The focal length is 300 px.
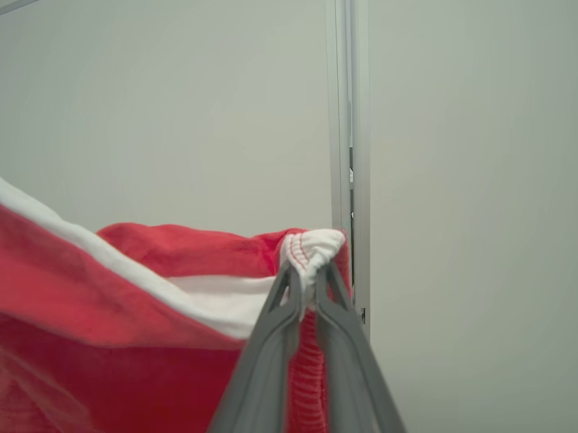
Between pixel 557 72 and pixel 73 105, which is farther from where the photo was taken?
pixel 73 105

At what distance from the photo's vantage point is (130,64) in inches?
27.84

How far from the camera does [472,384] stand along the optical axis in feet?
1.673

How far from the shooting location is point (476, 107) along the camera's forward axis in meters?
0.486

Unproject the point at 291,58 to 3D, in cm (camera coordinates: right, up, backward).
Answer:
(0.4, 30.1, -58.7)

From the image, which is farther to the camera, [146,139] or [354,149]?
[146,139]

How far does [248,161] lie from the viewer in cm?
63.6

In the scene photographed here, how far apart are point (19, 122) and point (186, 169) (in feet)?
1.861

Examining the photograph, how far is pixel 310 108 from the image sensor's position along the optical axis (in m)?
0.584

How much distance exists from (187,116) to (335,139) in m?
0.331

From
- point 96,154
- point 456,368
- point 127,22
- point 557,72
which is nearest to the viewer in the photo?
point 557,72

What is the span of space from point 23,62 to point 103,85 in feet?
0.979

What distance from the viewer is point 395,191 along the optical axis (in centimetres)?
55.0

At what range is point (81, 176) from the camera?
0.794 metres

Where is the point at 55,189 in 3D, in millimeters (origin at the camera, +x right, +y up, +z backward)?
(-637, 72, -832)

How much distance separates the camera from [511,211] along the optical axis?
0.481 meters

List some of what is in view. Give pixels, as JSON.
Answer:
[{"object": "garment", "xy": [100, 289]}]

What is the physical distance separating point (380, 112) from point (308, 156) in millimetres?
153
